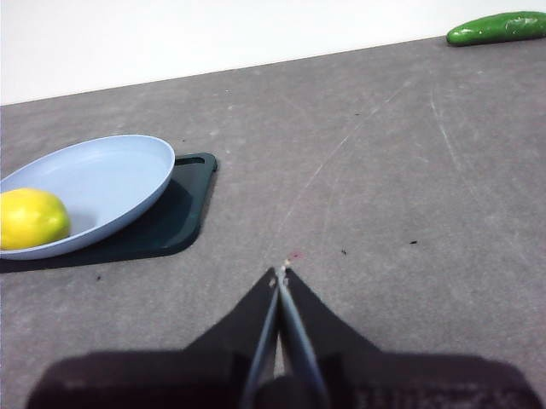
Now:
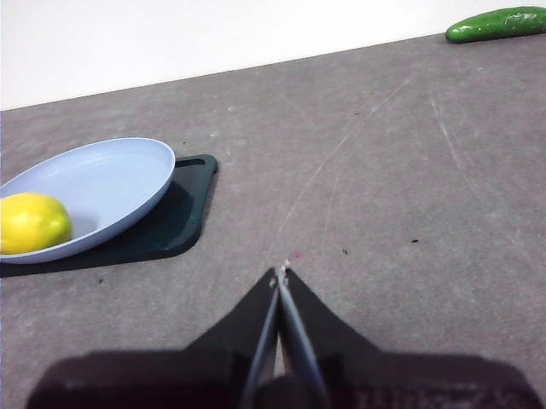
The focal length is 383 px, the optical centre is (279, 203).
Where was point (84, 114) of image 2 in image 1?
[83, 111]
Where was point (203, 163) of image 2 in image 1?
[203, 161]
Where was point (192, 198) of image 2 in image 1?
[191, 196]
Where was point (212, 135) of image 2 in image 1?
[211, 133]
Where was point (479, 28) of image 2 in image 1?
[480, 32]
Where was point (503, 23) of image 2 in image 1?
[504, 27]
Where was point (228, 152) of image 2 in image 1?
[227, 151]
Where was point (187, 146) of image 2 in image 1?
[186, 144]
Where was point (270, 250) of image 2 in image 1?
[269, 250]
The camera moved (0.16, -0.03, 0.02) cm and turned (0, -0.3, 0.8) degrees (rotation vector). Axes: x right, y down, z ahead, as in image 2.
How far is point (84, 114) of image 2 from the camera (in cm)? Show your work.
Match in image 1: (83, 111)
Lens distortion: small
Without the rotation = (83, 111) rotated by (0, 0.3, -0.8) degrees = (84, 114)
Parallax in x = 84 − 84 = 0 px, too small to triangulate
Depth ≈ 66.3 cm
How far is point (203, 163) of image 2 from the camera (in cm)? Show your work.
Match in image 1: (203, 161)
Lens distortion: small
Without the rotation = (203, 161) rotated by (0, 0.3, -0.8) degrees = (205, 162)
Parallax in x = 205 − 203 = 2 px, too small to triangulate
Depth ≈ 43.6 cm
